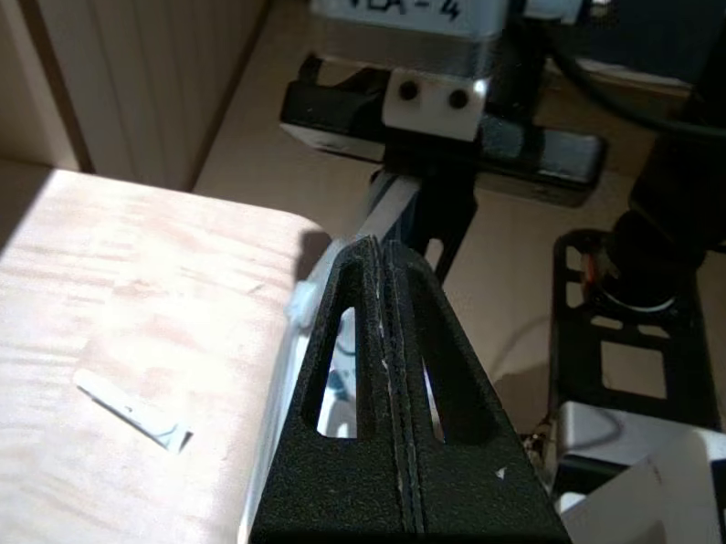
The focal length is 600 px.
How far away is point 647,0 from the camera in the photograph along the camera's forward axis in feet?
4.039

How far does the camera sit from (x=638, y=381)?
59.5 centimetres

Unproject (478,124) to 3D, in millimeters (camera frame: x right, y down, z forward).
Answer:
(36, -46, 191)

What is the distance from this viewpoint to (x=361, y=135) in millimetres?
204

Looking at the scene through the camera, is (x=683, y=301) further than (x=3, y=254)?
Yes

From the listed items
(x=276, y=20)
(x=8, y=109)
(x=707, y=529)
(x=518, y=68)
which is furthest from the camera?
(x=276, y=20)

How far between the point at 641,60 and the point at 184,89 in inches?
37.69

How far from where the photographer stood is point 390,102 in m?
0.194

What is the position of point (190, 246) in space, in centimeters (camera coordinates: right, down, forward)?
(-11.7, -1.6, 40.0)

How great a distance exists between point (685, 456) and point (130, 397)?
11.99 inches

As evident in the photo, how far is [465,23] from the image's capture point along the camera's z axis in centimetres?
13.9

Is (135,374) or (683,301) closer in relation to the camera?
(135,374)

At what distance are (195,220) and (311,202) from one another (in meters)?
1.011

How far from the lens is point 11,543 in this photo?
284 mm

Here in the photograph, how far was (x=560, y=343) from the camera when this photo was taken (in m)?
0.610

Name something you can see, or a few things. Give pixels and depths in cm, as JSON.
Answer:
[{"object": "tube", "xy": [131, 409], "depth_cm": 32.0}]

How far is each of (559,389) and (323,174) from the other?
1.003 m

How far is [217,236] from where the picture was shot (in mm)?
408
